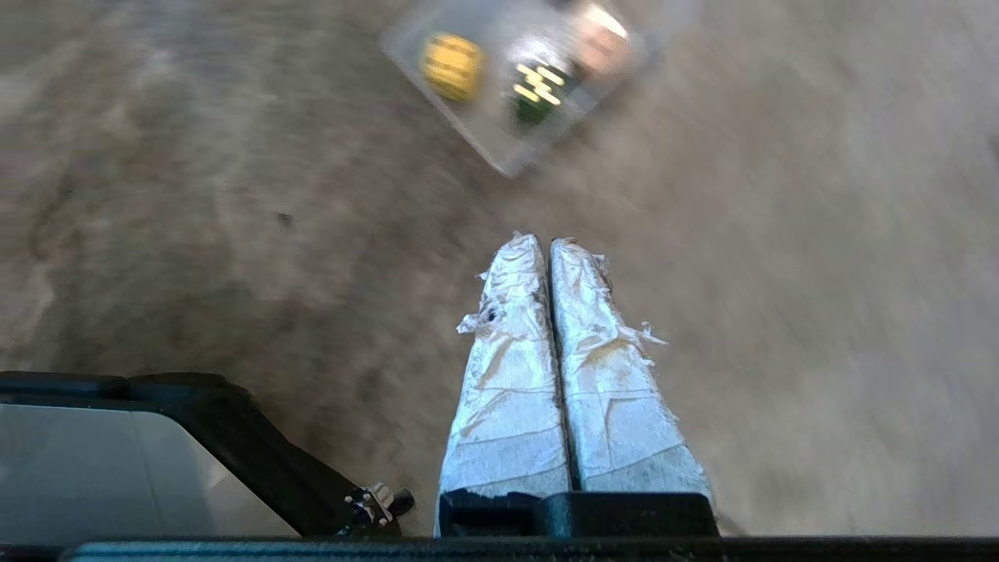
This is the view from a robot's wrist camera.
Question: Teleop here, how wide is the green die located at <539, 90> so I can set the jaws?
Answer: 5.3 centimeters.

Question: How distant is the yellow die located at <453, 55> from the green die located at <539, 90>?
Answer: 9.9 centimeters.

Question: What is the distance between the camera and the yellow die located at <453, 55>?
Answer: 52.6 centimeters.

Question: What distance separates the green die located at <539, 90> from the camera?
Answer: 53.7 centimeters.

